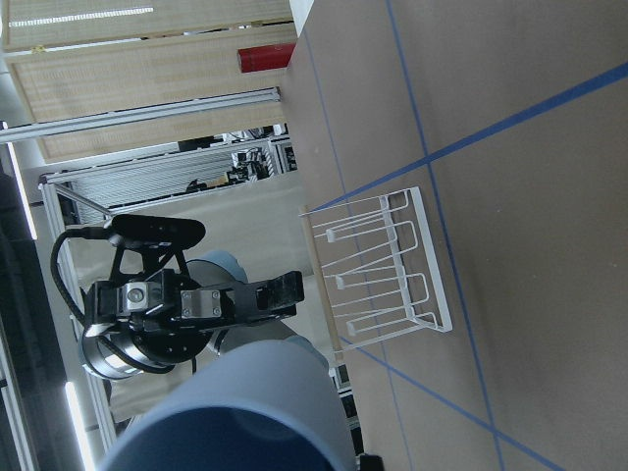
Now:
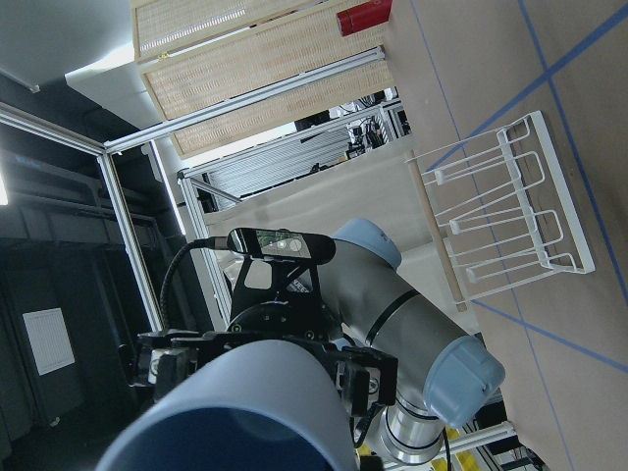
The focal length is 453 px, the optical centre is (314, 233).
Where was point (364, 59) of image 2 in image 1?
[260, 97]
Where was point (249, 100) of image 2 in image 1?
[135, 117]
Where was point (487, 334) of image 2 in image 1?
[352, 368]
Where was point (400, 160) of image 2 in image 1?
[284, 195]
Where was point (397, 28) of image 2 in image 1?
[295, 77]
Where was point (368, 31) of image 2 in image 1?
[266, 72]
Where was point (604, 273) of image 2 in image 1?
[460, 333]
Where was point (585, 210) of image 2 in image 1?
[448, 278]
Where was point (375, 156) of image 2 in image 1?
[259, 187]
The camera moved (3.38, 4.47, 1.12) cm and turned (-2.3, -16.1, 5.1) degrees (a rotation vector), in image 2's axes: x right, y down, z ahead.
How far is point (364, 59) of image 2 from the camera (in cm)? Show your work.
Match in image 1: (260, 97)
Lens distortion: small
Without the rotation = (260, 97) rotated by (2.3, 16.1, -5.1) degrees = (375, 76)
Shift in y = 76 - 59 = 17 px
Pixels from centre = 76 - 233 = -157 px
Depth = (focal length × move down - pixels from centre × move ahead) / shift = (453 × 4.47 - (-157) × 1.12) / 17 = (2024.91 - (-175.84)) / 17 = 2200.75 / 17 = 129.5 cm
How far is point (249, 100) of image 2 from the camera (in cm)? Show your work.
Match in image 1: (135, 117)
Lens distortion: small
Without the rotation = (135, 117) rotated by (2.3, 16.1, -5.1) degrees = (260, 116)
Shift in y = 116 - 100 = 16 px
Pixels from centre = 116 - 233 = -117 px
Depth = (focal length × move down - pixels from centre × move ahead) / shift = (453 × 4.47 - (-117) × 1.12) / 16 = (2024.91 - (-131.04)) / 16 = 2155.95 / 16 = 134.7 cm
